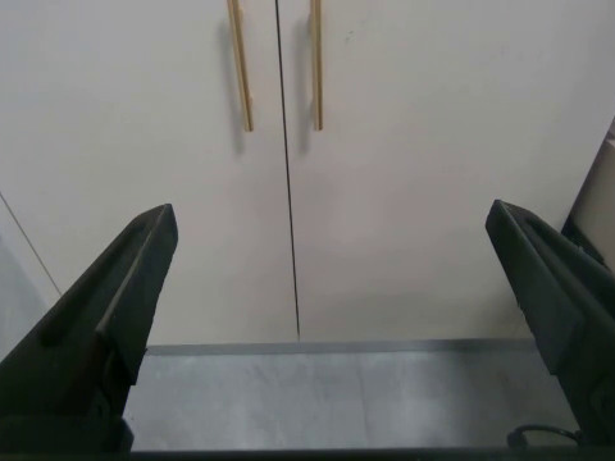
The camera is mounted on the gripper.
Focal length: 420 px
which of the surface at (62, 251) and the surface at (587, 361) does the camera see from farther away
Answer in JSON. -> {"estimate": "surface at (62, 251)"}
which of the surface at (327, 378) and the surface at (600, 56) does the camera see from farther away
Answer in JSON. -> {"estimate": "surface at (327, 378)"}
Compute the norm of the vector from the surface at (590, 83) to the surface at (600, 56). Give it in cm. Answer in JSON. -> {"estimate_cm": 3.1}
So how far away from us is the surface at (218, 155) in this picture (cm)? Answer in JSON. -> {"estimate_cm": 54.8}
